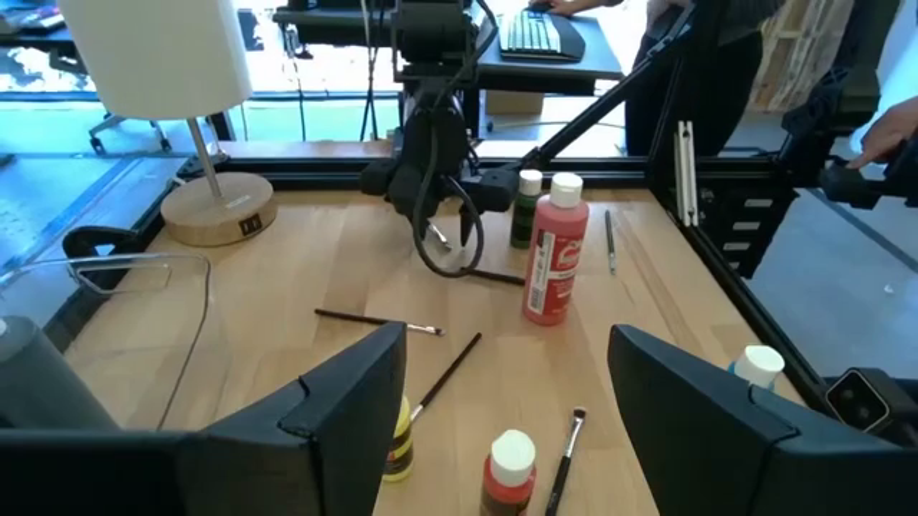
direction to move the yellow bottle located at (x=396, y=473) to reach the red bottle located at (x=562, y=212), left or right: right
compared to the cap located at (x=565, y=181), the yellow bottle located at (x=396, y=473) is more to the left in this shot.
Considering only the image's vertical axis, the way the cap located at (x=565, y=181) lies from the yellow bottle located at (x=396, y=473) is up.
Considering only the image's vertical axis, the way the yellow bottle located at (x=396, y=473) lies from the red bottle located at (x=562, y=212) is down.
